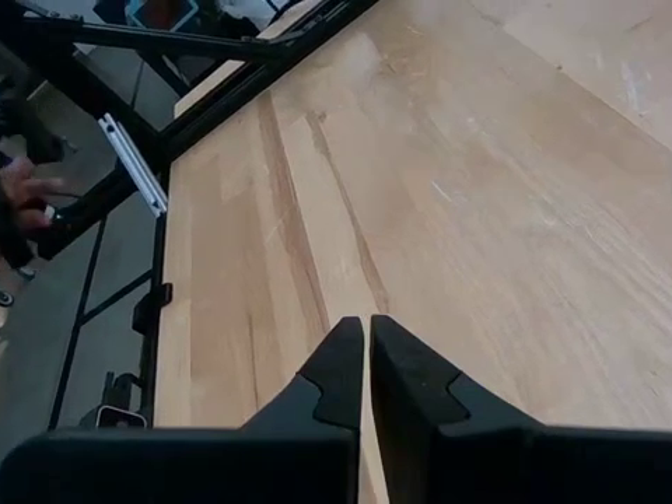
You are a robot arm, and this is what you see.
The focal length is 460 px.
Q1. Tell me: the spot at (557, 308) or the spot at (410, 116), which is nearer the camera?
A1. That would be the spot at (557, 308).

Q2. please estimate depth for the spot at (471, 356)
Report lengths in mm.
A2. The camera is 260 mm from the spot at (471, 356).

Q3. What's the depth of the spot at (17, 305) in this frame in mm?
A3. The depth is 2993 mm.

